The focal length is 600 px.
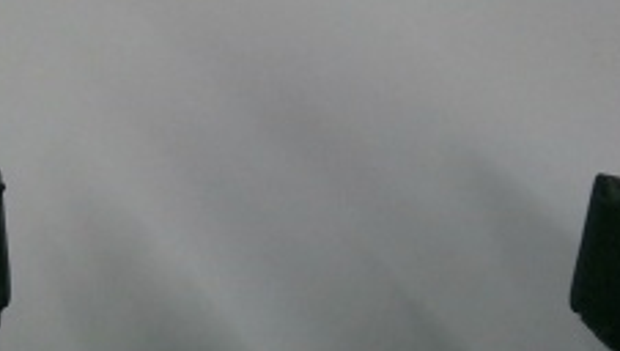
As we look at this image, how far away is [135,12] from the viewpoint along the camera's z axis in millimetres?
165

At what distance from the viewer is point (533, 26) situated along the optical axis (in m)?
0.169

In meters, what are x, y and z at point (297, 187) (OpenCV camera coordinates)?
(-0.003, 0.003, 0.141)

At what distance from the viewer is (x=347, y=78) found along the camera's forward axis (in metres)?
0.157

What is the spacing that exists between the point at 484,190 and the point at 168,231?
73 millimetres

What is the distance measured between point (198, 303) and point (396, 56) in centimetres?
8.3

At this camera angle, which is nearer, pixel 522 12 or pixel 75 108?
pixel 75 108

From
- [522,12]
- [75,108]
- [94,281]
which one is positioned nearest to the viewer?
[94,281]

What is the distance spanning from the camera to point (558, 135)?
0.152 meters

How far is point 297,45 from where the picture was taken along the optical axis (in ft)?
0.531

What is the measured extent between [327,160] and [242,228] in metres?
0.027

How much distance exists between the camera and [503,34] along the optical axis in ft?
0.548

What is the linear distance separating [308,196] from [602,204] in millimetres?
65

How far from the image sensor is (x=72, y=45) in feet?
0.519

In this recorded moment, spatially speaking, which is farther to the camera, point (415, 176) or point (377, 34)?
point (377, 34)

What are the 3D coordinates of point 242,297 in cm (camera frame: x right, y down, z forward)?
(-1.5, 2.6, 12.7)

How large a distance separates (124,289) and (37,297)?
1.9 cm

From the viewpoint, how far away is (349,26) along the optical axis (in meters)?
0.166

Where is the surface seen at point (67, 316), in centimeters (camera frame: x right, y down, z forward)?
(-5.2, 3.0, 12.3)

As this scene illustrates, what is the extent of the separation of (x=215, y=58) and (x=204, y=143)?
2.7 cm

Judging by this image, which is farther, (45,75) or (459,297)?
(45,75)

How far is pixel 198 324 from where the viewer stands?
12.4 centimetres

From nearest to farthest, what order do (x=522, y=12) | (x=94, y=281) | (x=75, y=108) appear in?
(x=94, y=281), (x=75, y=108), (x=522, y=12)
